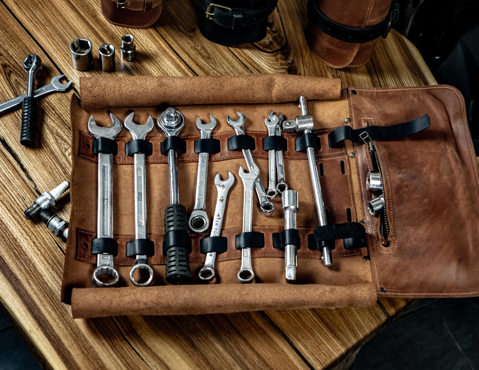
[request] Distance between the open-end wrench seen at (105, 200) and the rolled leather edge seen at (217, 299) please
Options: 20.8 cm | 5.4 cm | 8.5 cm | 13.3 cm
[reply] 20.8 cm
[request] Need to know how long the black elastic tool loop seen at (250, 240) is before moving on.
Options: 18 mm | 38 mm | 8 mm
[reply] 38 mm
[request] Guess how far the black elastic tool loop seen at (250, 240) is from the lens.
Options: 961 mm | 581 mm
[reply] 961 mm
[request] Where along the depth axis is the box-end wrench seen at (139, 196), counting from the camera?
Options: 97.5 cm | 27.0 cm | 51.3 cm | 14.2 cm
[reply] 97.5 cm
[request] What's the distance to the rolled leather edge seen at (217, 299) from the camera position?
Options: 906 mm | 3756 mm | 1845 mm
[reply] 906 mm
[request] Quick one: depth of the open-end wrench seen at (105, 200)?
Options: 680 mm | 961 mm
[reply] 961 mm
